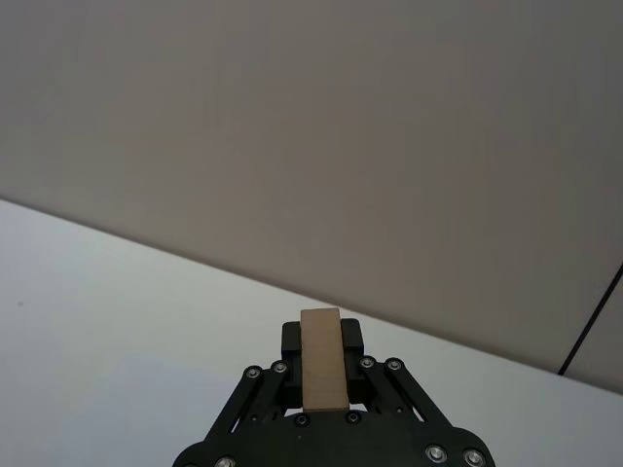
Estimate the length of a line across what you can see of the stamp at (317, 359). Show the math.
Actual size ≈ 1.6 cm
Opposite edges: (302, 361), (344, 358)
Size in pixels = √((344 - 302)² + (361 - 358)²) = 42 px
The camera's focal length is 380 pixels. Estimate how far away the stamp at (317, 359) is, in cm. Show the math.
Distance = focal length × actual size / size in pixels = 380 × 1.6 / 42 = 14.5 cm
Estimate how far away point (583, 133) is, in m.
0.316
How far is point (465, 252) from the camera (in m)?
0.380
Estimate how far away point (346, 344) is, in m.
0.150
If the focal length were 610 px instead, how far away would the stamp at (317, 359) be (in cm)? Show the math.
Distance = focal length × actual size / size in pixels = 610 × 1.6 / 42 = 23.2 cm
